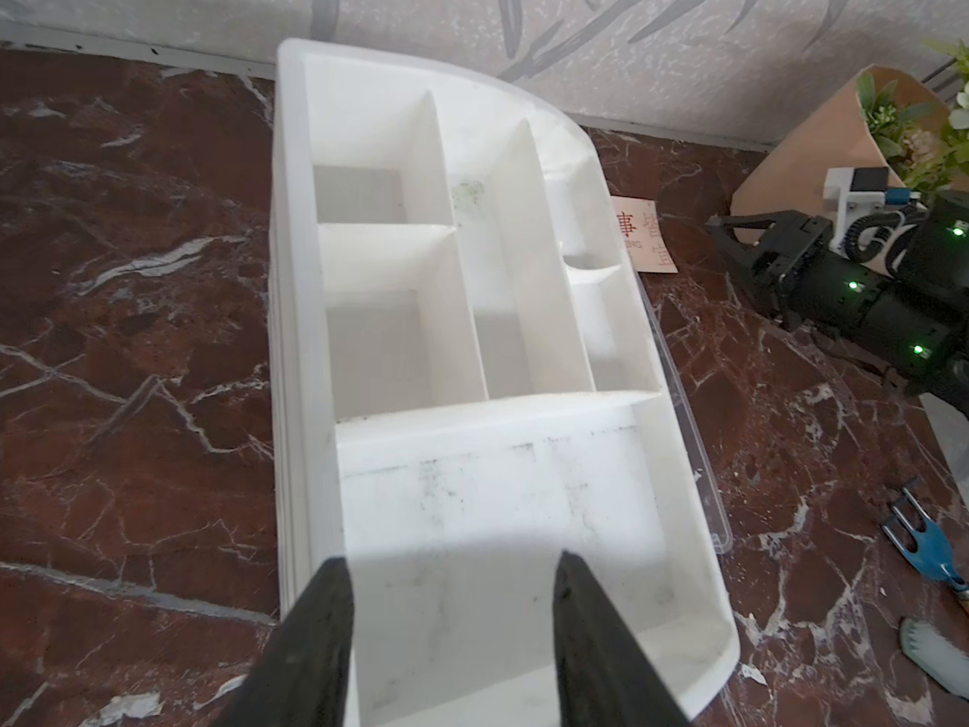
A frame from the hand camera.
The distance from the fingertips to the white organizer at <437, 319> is 11.9 centimetres.
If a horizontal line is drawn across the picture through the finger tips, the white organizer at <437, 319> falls above it.
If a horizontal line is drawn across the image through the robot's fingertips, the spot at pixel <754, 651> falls below it.
